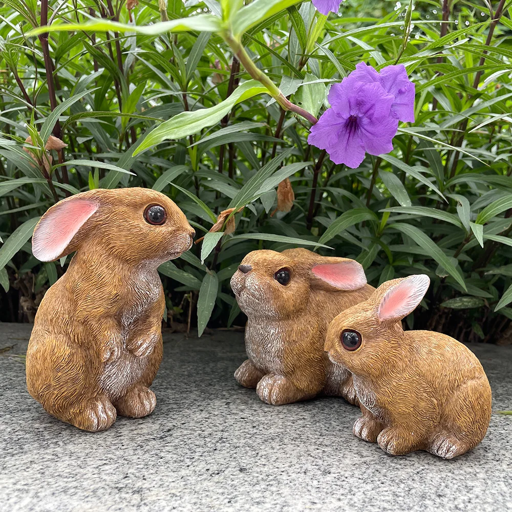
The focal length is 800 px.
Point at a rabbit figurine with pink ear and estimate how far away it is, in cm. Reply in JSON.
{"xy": [409, 375], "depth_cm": 42.9}
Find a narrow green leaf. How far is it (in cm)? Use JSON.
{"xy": [199, 116], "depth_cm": 38.3}
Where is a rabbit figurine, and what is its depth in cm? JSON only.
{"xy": [102, 304], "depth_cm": 44.0}
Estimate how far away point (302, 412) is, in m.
0.49
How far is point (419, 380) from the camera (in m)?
0.43
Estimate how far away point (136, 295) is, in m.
0.45
